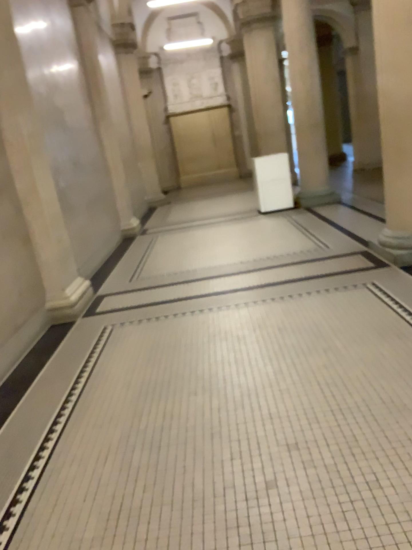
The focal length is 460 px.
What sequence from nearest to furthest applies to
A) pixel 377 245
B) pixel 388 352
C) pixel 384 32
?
pixel 388 352, pixel 384 32, pixel 377 245

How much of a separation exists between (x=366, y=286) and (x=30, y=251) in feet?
9.86

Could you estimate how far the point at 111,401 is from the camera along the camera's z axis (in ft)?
9.28

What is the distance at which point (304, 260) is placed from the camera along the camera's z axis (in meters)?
4.96

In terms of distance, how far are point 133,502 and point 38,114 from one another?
3845 millimetres

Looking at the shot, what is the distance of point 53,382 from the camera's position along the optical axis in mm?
3227

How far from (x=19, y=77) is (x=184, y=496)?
12.6 feet

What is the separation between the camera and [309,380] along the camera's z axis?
2.67m

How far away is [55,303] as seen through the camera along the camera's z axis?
448 cm

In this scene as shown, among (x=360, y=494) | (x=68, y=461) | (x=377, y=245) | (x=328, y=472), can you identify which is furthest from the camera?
(x=377, y=245)

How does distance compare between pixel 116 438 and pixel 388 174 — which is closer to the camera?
pixel 116 438

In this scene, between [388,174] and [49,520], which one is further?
[388,174]

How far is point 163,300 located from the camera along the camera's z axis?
14.8ft

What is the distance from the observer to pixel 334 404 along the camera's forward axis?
7.89 feet

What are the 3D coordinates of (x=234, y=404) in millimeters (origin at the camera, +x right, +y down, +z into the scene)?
(150, 723, 2576)

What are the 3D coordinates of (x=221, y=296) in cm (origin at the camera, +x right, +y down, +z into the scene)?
(13, 22, 438)

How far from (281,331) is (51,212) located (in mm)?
2504

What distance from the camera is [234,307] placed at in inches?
160

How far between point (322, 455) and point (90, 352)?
6.99 ft

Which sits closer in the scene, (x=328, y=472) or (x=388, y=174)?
(x=328, y=472)

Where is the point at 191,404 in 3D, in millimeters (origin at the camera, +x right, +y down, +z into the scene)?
(-90, 745, 2654)

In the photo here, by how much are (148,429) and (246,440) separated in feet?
1.83

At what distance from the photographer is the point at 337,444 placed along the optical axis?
2.11 meters
